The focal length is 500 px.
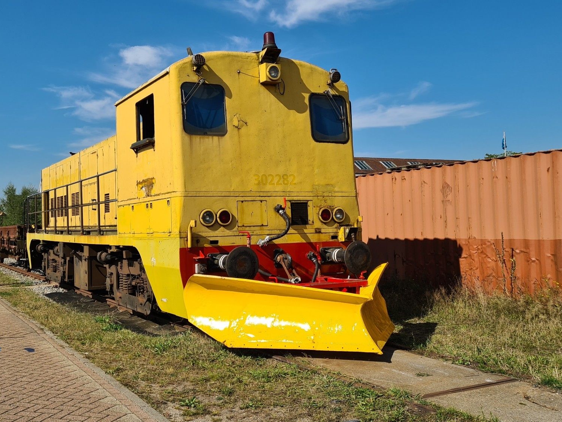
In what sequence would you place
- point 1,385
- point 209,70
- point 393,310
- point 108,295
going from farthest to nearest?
point 108,295
point 393,310
point 209,70
point 1,385

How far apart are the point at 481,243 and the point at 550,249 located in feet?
4.18

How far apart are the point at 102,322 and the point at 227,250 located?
2871mm

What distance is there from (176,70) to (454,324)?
5156mm

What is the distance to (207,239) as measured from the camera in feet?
19.9

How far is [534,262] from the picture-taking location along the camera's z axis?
27.0 ft

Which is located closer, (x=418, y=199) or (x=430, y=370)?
(x=430, y=370)

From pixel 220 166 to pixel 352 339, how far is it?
8.46 ft

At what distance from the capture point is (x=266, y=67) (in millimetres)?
6530

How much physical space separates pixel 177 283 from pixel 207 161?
154cm

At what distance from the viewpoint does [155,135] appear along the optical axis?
21.4 ft

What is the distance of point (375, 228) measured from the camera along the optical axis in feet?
38.7

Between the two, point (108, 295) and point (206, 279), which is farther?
point (108, 295)

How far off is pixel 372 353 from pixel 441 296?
3.43 meters

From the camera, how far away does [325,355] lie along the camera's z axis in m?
5.85

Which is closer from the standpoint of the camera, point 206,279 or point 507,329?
point 206,279

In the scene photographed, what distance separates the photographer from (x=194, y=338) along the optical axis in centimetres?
634

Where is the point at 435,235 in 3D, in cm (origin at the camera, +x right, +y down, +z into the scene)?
(302, 49, 1007)

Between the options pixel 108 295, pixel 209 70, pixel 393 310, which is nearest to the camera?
pixel 209 70

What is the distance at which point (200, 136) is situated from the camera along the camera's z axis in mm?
6160

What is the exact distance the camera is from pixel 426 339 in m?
6.55

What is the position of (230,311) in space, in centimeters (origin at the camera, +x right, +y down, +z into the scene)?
(-57, 111, 553)

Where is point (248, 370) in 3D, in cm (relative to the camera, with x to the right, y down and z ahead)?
(-34, 163, 514)
